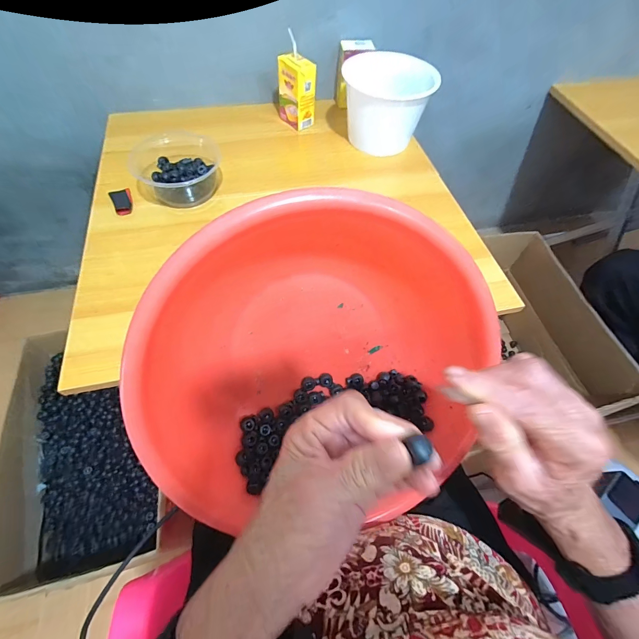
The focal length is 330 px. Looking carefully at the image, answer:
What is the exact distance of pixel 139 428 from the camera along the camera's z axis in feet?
0.937

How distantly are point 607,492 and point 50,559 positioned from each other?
3.241 feet

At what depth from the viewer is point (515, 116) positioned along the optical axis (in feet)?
2.800

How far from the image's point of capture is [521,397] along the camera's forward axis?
194 mm

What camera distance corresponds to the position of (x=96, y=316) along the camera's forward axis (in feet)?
1.396

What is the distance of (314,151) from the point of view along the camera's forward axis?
0.673 metres

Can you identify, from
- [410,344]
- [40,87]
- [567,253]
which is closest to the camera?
[410,344]

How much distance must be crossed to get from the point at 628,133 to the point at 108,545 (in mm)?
1500

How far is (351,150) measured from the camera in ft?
2.186

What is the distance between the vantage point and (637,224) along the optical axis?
82.7 cm

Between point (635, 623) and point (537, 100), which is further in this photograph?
point (537, 100)

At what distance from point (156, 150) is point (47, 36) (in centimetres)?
25.8

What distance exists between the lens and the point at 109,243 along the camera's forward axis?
0.473 m

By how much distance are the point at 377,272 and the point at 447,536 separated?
28.8cm

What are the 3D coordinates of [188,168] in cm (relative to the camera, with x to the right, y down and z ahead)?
(-21.0, -24.2, 52.0)

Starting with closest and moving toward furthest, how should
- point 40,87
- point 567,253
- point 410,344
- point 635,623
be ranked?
point 635,623 < point 410,344 < point 40,87 < point 567,253

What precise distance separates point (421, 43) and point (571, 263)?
1.039 m

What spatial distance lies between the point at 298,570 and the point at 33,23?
819 mm

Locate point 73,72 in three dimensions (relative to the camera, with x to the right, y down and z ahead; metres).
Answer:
(-0.442, -0.444, 0.585)

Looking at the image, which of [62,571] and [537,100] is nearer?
[62,571]

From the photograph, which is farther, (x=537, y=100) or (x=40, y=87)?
(x=537, y=100)

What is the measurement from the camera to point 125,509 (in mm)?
661

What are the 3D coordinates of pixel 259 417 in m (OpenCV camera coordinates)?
(-0.075, 0.123, 0.408)
